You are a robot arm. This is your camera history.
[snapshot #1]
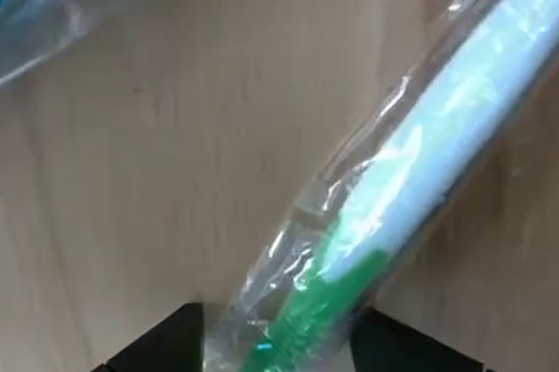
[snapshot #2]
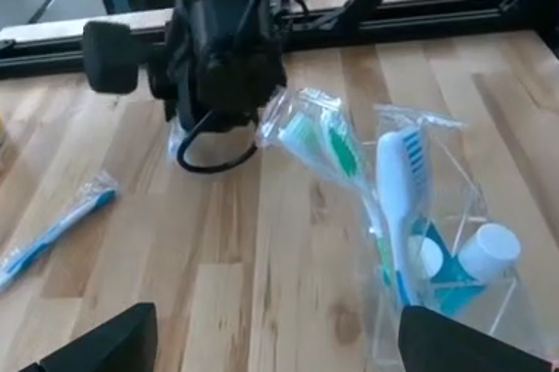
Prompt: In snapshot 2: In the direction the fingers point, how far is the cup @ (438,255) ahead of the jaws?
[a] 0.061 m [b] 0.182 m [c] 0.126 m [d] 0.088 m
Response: [c]

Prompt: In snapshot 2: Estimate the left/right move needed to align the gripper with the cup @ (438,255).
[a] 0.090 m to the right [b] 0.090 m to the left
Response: [a]

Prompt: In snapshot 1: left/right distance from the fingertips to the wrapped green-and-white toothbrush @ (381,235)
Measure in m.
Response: 0.014 m to the right.

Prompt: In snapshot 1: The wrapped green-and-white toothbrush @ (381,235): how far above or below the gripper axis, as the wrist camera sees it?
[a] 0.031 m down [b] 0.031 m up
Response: [b]

